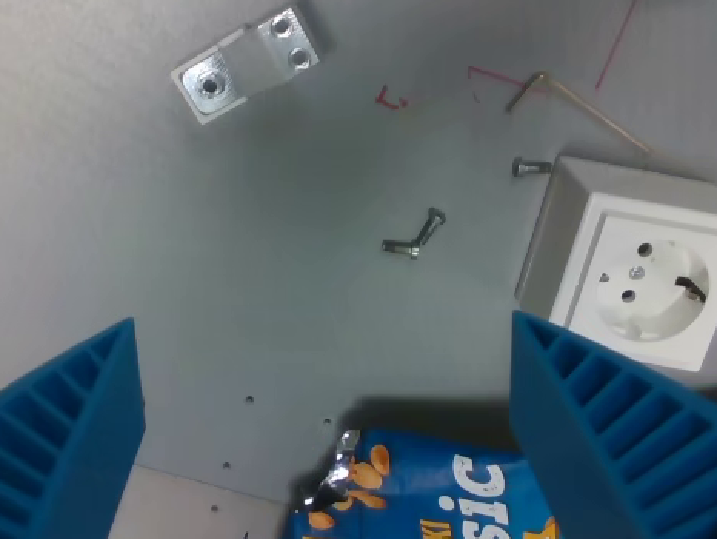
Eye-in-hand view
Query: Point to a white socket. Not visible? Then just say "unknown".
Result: 643,271
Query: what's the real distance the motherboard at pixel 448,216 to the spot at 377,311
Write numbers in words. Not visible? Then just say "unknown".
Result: unknown
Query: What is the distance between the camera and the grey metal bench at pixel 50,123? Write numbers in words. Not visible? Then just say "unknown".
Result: Three hundred fifty-seven millimetres.
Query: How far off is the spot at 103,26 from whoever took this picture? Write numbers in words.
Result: Three hundred forty-three millimetres.
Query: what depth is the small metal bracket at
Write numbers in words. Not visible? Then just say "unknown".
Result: Three hundred thirty-seven millimetres.
